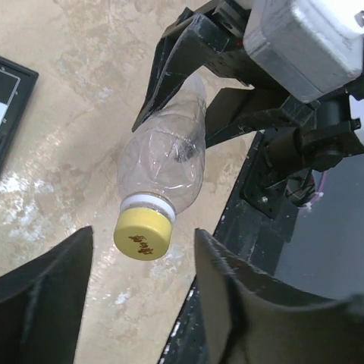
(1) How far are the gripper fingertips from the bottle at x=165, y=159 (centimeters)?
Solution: about 4.8 cm
